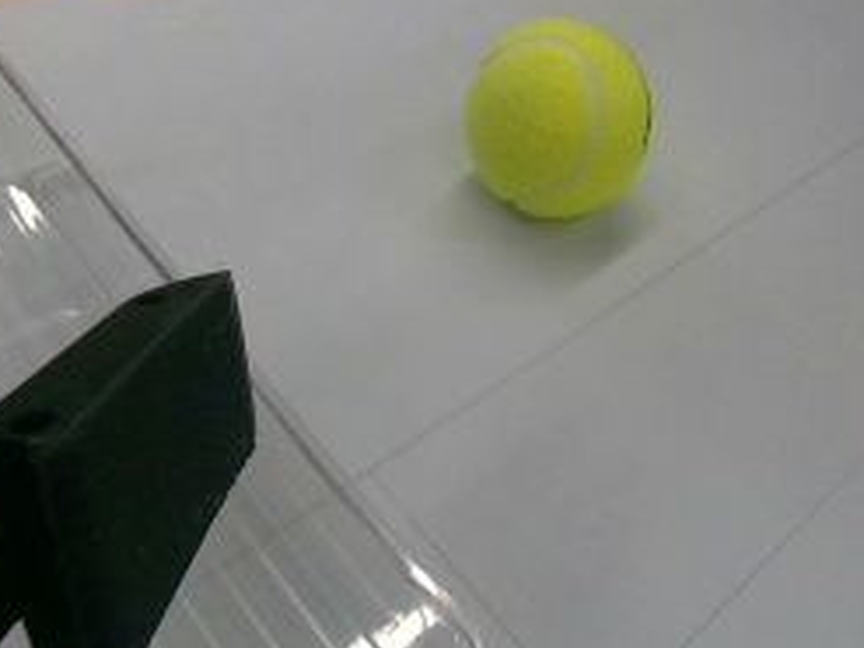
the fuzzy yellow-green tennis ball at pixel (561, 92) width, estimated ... 61 millimetres
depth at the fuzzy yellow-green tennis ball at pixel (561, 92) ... 239 millimetres
